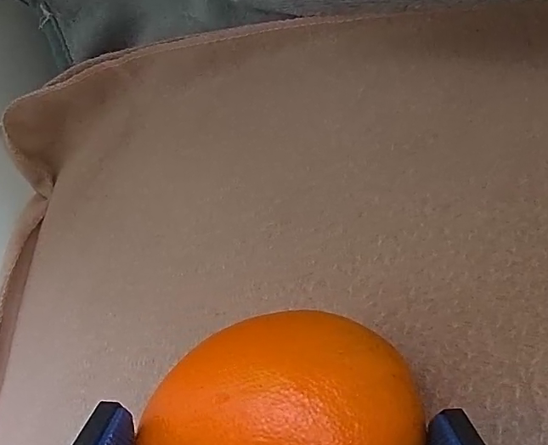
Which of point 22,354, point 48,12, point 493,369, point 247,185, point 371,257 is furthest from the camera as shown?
point 22,354

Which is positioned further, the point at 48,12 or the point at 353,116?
the point at 48,12

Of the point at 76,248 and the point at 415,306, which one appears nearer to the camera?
the point at 415,306

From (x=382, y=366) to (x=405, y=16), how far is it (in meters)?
0.122

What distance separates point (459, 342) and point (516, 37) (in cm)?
9.4

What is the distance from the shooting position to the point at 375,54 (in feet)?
0.579

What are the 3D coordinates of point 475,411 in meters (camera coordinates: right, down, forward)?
(0.052, 0.048, 0.121)

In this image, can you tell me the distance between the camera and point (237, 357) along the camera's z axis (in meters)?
0.116

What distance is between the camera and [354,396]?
105mm

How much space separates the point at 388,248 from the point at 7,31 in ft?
0.885

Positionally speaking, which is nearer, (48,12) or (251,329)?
(251,329)

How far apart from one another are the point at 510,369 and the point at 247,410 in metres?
0.068

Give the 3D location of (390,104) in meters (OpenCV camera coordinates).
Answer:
(0.038, -0.040, 0.168)

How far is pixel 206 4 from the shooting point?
8.42 inches

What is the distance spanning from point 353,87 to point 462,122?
46mm

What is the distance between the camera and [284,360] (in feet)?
0.366

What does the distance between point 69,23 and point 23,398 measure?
212 mm

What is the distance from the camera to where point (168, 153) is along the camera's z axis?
0.240 m

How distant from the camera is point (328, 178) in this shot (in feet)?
0.578

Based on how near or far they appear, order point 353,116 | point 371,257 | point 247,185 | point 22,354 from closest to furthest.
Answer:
point 371,257
point 353,116
point 247,185
point 22,354

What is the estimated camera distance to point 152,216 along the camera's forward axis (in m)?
0.232

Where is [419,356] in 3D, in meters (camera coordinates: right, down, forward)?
(0.040, 0.036, 0.137)

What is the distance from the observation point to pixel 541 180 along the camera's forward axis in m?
0.129
